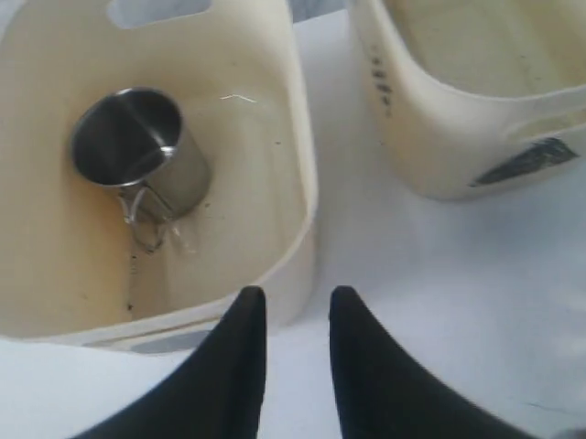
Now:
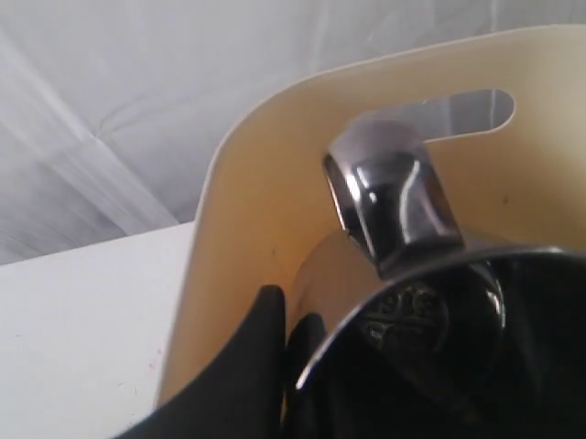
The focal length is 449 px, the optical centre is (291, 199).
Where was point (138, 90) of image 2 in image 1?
out of view
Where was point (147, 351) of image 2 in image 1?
out of view
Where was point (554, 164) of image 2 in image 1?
[239, 33]
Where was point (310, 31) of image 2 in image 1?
out of view
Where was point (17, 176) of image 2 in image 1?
out of view
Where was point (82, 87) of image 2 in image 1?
out of view
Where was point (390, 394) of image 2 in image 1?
on the gripper
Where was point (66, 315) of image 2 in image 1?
out of view
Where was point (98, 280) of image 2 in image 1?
out of view
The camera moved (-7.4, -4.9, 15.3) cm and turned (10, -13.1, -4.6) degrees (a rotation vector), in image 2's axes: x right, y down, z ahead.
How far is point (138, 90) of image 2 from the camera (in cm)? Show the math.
In image 1: out of view, so can't triangulate
Depth ~ 34.7 cm
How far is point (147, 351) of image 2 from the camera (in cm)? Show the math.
In image 1: out of view, so can't triangulate
Depth ~ 30.5 cm
